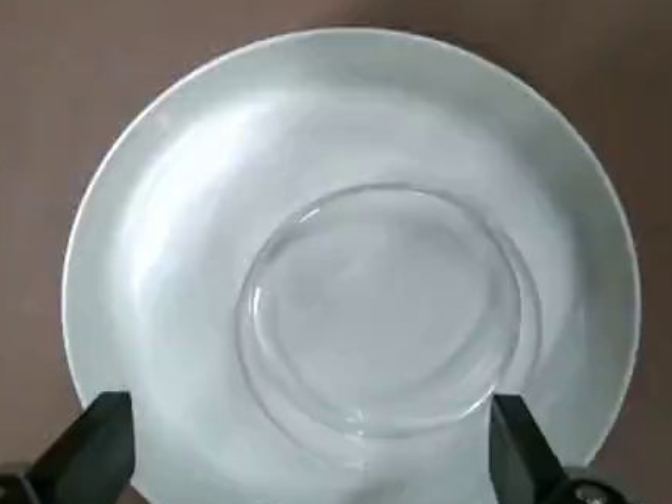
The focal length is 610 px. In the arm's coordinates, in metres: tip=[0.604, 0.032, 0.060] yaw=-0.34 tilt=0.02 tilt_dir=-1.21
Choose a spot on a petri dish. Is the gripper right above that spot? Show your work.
Petri dish: at (386, 310)
Going straight down, the gripper lands at: (323, 331)
Gap right in the picture ~ 0.022 m
Gap up in the picture ~ 0.008 m
Picture right, in the arm's axes = (cos(yaw), sin(yaw)) = (cos(-0.34), sin(-0.34)) = (0.943, -0.333)
Picture up, in the arm's axes = (-sin(yaw), cos(yaw)) = (0.333, 0.943)
Move = gap right * picture right + gap up * picture up = 0.022 * (0.943, -0.333) + 0.008 * (0.333, 0.943) = (0.023, 0.000) m
Target = tip + move = (0.604, 0.032) + (0.023, 0.000) = (0.627, 0.032) m
Distance to move = sqrt(0.023**2 + 0.000**2) = 0.023 m
Lined up (within 0.02 m)? 0.023 >= 0.02, so no
